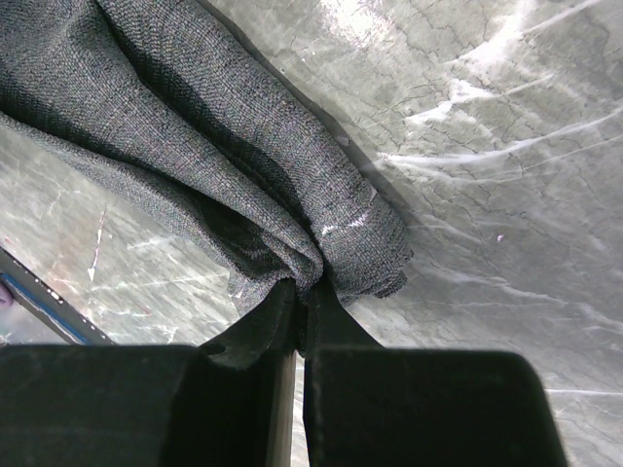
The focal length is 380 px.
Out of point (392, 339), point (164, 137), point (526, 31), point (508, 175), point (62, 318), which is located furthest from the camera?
point (62, 318)

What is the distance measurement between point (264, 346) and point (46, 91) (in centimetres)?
12.3

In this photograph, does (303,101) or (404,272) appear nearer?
(303,101)

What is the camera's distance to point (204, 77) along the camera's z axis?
11.8 cm

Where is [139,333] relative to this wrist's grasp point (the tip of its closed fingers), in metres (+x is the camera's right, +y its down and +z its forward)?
(-0.150, 0.070, 0.179)

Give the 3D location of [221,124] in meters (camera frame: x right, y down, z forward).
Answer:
(-0.032, -0.035, 0.126)

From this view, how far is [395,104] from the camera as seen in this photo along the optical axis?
105 mm

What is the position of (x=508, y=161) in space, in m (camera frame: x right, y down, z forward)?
(0.050, -0.019, 0.100)

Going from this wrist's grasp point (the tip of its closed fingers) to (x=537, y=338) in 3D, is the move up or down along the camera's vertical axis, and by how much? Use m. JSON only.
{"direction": "down", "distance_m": 0.018}

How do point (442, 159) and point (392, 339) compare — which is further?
point (392, 339)

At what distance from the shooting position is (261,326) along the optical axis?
89mm

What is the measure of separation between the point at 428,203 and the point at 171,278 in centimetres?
17.5

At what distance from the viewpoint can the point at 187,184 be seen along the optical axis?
0.136 m

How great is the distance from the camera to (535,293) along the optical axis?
0.395ft

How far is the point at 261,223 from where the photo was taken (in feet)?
0.425

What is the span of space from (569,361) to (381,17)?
0.413 ft

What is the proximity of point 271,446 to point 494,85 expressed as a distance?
93 millimetres

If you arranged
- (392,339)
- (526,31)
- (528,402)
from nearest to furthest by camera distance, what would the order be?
(528,402)
(526,31)
(392,339)

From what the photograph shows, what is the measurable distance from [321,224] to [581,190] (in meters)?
0.072

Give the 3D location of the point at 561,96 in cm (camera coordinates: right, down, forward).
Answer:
(5.5, -3.1, 8.6)

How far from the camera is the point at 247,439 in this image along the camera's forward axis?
56 millimetres

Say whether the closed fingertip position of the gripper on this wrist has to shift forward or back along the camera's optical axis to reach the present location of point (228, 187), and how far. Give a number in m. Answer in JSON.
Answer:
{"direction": "back", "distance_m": 0.024}

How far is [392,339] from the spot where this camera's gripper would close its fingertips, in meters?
0.051

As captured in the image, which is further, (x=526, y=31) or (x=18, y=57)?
(x=18, y=57)

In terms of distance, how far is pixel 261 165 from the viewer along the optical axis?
5.13 inches

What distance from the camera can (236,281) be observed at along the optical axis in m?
0.153

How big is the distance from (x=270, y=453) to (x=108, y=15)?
0.430ft
